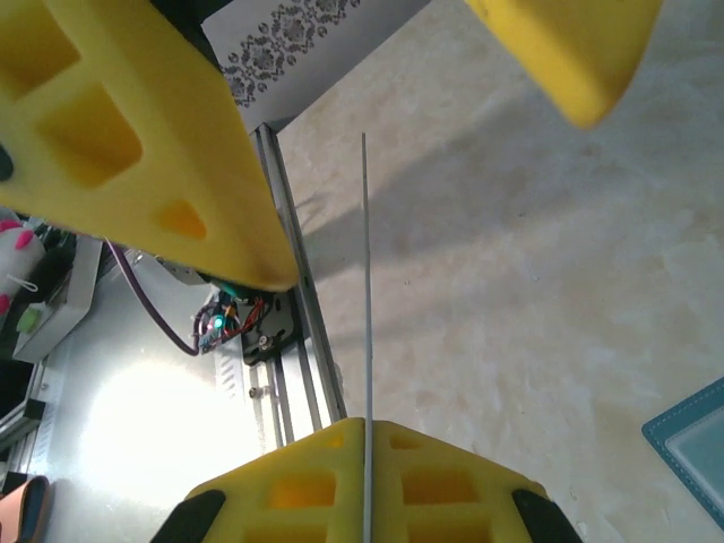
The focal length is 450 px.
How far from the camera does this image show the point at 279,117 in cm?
69.4

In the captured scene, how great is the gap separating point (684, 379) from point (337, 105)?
493 millimetres

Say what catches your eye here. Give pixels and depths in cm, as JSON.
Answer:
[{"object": "card holder", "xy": [690, 454], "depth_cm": 21.3}]

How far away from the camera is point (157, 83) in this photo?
0.207 ft

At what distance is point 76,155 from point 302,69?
65.9 centimetres

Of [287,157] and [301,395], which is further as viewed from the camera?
[287,157]

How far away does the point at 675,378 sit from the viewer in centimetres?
23.7

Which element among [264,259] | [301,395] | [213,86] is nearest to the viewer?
[264,259]

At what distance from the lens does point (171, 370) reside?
52.7cm

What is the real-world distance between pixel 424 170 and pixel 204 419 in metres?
0.333

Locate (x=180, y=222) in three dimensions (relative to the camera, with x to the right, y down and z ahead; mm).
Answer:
(-26, -8, 64)

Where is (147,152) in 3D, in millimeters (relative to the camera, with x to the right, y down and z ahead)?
(-29, -17, 60)

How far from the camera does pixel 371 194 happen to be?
45.9 cm

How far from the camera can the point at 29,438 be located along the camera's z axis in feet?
2.194

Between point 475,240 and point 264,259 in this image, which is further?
point 475,240

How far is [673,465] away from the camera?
21.7 centimetres

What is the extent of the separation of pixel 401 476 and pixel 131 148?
6.4 cm

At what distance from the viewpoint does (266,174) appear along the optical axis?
606 mm
